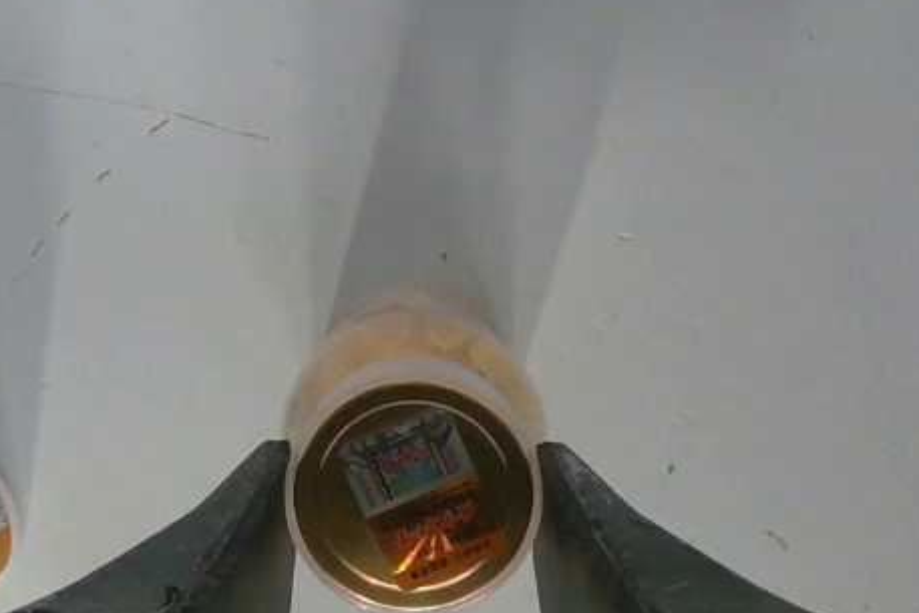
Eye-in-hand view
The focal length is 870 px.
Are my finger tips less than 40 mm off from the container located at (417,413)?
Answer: Yep.
